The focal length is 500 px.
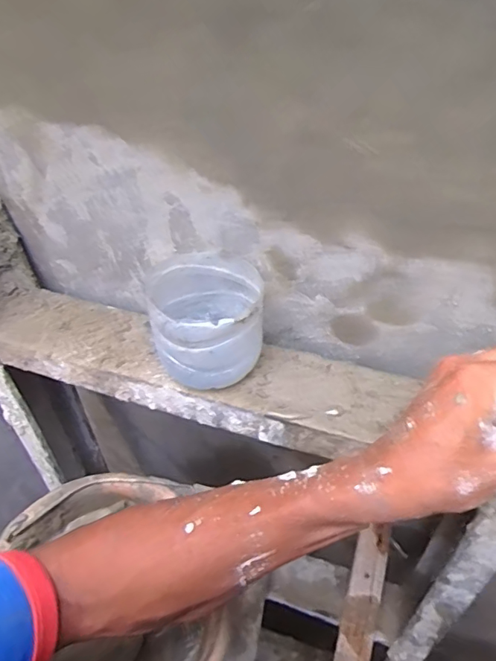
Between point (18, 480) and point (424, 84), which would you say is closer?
point (424, 84)

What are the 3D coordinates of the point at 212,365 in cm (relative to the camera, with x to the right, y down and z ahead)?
(-2.6, 2.6, 37.6)

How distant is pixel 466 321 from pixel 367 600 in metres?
0.44

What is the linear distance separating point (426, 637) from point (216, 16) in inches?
25.86

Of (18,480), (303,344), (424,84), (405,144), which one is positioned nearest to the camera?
(424,84)

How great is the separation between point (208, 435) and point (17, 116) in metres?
0.53

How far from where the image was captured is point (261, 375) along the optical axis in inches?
16.48

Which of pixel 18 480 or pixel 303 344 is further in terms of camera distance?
pixel 18 480

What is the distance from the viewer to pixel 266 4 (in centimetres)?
24.3

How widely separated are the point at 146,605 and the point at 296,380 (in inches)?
7.70

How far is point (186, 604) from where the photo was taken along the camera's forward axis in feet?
1.07

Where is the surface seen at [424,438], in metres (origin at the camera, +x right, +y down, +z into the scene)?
(0.096, 0.059, 0.272)

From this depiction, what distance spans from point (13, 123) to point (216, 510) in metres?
0.31

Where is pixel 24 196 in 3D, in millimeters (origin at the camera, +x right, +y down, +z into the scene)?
(-194, -116, 436)

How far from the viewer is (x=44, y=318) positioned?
47.6 cm

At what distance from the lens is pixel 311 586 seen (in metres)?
0.69

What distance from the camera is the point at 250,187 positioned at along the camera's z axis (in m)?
0.34

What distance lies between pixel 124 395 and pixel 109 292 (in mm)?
118

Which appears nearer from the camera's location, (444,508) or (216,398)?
(444,508)

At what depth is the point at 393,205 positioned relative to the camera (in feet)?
1.03

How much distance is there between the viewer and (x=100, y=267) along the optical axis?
1.567ft

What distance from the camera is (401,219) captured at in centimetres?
31.9

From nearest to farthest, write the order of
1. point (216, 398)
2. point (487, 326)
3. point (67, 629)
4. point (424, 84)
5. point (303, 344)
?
point (424, 84) → point (67, 629) → point (487, 326) → point (216, 398) → point (303, 344)
